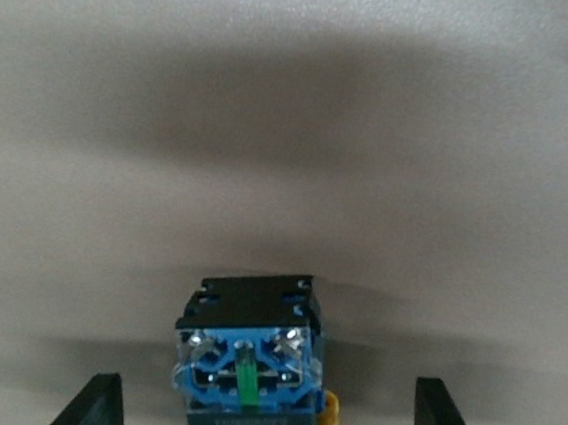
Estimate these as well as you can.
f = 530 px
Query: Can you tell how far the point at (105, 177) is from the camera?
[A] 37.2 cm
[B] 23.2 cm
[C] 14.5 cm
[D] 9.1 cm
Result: [C]
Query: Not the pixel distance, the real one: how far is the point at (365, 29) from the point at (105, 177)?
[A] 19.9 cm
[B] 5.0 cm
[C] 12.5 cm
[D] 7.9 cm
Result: [D]
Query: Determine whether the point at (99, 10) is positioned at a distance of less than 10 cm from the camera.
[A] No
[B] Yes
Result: [A]
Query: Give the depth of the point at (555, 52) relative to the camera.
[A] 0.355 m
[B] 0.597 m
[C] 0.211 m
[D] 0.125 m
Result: [D]
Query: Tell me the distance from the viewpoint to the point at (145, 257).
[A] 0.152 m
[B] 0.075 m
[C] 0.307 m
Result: [A]
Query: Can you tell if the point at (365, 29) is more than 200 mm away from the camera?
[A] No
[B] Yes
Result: [A]
